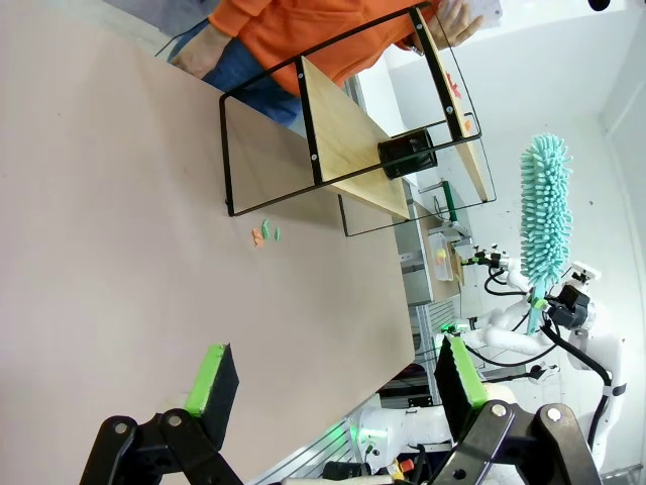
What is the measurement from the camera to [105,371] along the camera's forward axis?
0.294m

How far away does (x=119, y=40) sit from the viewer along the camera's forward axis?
0.377 m

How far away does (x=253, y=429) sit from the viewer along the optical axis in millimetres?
456

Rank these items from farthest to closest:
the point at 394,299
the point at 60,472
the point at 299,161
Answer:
the point at 394,299
the point at 299,161
the point at 60,472

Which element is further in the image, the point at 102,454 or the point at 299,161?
the point at 299,161

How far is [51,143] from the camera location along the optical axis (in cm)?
28.3

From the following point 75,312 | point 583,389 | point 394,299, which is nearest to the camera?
point 75,312

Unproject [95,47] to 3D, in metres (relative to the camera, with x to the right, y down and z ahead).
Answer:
(-0.300, -0.269, 0.339)

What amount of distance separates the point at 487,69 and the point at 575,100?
3.191 ft

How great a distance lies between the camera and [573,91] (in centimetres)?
212.3

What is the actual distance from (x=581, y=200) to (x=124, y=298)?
3.185 metres

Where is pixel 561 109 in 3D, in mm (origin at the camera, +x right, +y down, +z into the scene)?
(1878, -1212, 2369)

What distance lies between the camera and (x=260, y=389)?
492 millimetres

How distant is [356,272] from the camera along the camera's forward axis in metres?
0.905

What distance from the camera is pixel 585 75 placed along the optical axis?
1.911 metres

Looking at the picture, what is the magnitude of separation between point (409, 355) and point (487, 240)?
2.023m

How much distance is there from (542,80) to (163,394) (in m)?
2.747

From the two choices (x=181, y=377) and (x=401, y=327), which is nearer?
(x=181, y=377)

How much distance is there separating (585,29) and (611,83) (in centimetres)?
78.8

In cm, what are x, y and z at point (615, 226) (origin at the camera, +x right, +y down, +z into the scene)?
(232.7, -26.4, 233.0)

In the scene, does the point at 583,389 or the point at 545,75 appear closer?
the point at 545,75

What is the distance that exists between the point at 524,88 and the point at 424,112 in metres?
0.780

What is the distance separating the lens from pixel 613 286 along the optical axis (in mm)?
2293
